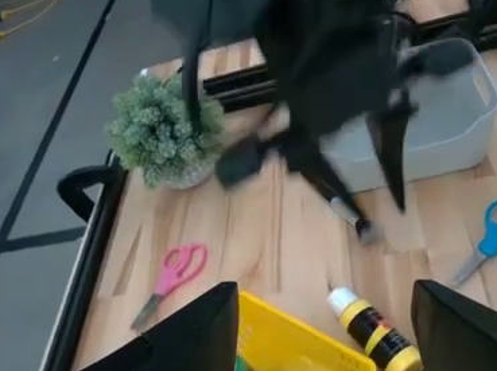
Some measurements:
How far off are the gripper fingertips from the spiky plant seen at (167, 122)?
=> 0.445m
